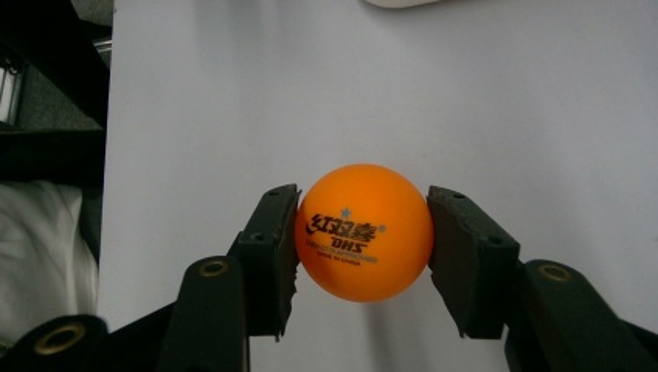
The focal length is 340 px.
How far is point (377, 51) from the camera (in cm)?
19.4
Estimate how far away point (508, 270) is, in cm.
6.7
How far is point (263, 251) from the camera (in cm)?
6.7
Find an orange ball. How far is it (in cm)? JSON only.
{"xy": [363, 228], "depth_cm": 6.9}
